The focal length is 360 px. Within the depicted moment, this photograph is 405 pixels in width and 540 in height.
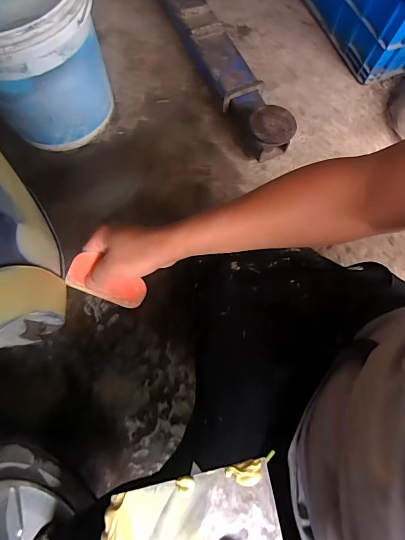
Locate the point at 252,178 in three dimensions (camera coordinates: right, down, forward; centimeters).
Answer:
(12.3, -22.9, 85.5)

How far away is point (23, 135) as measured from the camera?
2.748 feet

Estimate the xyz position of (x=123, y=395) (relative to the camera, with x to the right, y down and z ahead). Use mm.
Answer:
(-152, 233, 750)

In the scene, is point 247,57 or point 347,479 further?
point 247,57

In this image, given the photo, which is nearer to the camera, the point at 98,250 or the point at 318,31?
the point at 98,250

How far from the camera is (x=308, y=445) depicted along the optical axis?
422 mm

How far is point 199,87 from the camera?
3.024ft

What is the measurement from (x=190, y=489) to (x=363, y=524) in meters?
0.124

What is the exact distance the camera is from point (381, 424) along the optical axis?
28.7 cm

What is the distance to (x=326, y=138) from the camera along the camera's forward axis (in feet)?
2.865

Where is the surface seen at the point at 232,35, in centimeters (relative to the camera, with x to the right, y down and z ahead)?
(8.6, -66.6, 93.1)

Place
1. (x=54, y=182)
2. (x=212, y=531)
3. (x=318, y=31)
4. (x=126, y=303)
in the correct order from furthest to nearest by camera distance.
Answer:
1. (x=318, y=31)
2. (x=54, y=182)
3. (x=126, y=303)
4. (x=212, y=531)

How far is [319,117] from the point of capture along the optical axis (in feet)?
2.896

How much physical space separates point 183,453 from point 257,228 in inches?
10.80

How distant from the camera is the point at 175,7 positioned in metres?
0.887

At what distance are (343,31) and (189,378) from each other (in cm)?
95.0

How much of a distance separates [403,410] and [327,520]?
0.497ft

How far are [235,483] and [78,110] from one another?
29.57 inches

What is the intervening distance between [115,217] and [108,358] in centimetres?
30.1

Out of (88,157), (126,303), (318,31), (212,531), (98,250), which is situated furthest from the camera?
(318,31)

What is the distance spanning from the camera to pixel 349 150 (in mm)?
868

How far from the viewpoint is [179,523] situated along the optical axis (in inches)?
11.07
